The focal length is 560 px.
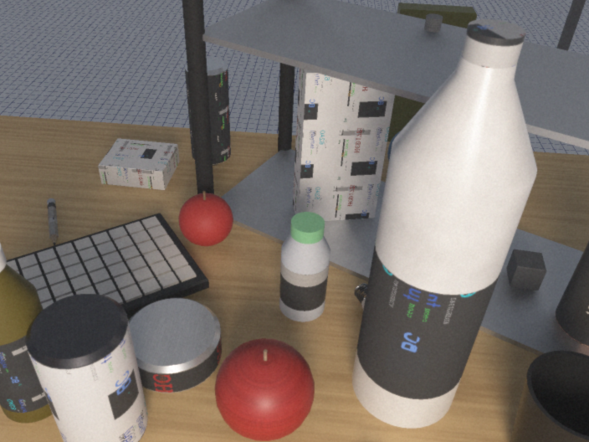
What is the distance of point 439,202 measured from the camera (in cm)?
32.7

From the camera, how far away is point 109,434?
0.404 m

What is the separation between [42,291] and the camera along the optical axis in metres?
0.541

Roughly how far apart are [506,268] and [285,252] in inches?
10.15

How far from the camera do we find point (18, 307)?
0.389 m

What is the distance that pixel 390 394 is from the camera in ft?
1.450

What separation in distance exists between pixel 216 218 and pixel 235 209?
8.0 cm

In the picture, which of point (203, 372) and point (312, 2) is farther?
point (312, 2)

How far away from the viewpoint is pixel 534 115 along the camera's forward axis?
0.436m

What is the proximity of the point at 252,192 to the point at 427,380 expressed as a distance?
0.358 m

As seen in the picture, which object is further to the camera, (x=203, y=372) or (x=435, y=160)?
(x=203, y=372)

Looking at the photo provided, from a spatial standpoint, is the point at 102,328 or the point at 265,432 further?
the point at 265,432

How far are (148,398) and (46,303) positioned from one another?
145mm

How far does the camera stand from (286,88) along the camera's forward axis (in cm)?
73.2

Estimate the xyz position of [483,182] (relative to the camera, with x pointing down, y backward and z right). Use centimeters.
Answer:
(-2.1, -31.7, 10.5)

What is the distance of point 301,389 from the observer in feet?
1.369

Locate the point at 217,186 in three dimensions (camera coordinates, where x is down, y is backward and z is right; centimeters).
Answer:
(-4.5, -72.4, -9.9)

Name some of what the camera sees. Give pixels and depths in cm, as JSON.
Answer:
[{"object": "cap", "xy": [432, 23], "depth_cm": 56.7}, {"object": "can", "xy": [176, 344], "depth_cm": 47.5}, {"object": "block", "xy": [525, 269], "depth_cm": 57.3}, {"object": "box", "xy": [139, 164], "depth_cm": 70.4}]
